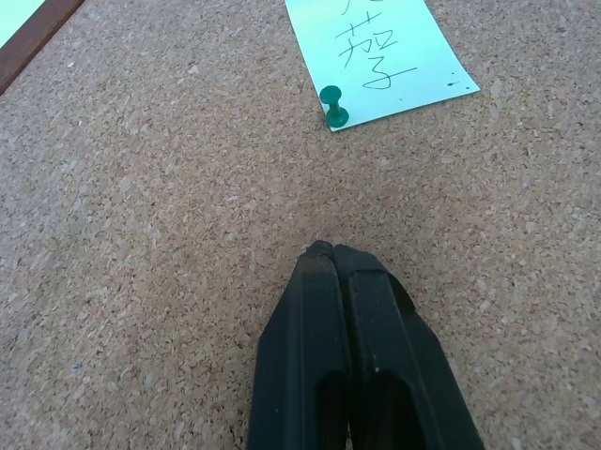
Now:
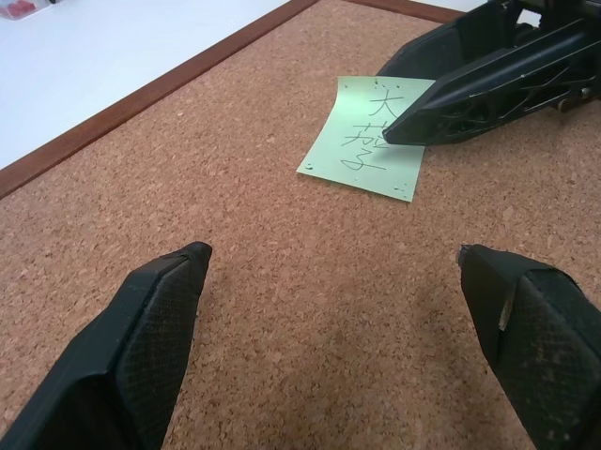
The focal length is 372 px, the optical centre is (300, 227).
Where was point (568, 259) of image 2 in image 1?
[574, 127]
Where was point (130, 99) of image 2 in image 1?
[1, 60]
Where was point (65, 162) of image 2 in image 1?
out of view
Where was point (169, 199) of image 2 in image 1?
[92, 177]
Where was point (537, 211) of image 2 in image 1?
[528, 78]
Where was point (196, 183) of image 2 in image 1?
[119, 148]
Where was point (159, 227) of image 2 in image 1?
[90, 216]
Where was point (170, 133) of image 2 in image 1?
[67, 93]
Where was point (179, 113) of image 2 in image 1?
[71, 64]
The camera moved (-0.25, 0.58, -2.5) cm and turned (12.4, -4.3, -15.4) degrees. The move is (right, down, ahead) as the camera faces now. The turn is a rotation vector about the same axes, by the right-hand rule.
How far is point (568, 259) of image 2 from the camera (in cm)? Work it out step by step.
Same point in image 1: (574, 127)
Lens distortion: small
Corrected for the turn = (574, 127) rotated by (-12.4, 4.3, 15.4) degrees = (622, 288)
Shift in x = 622 - 568 = 54 px
Pixels from centre = 622 - 300 = 322 px
Depth = (focal length * move right - pixels from centre * move ahead) / shift = (372 * (-0.25) - 322 * (-2.5)) / 54 = (-93 - (-805)) / 54 = 712 / 54 = 13.2 cm
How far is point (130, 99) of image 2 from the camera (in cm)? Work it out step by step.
Same point in image 1: (1, 60)
Lens distortion: small
Corrected for the turn = (1, 60) rotated by (-12.4, 4.3, 15.4) degrees = (103, 95)
Shift in x = 103 - 130 = -27 px
Pixels from centre = 103 - 300 = -197 px
Depth = (focal length * move right - pixels from centre * move ahead) / shift = (372 * (-0.25) - (-197) * (-2.5)) / (-27) = (-93 - 492.5) / (-27) = -585.5 / (-27) = 21.7 cm
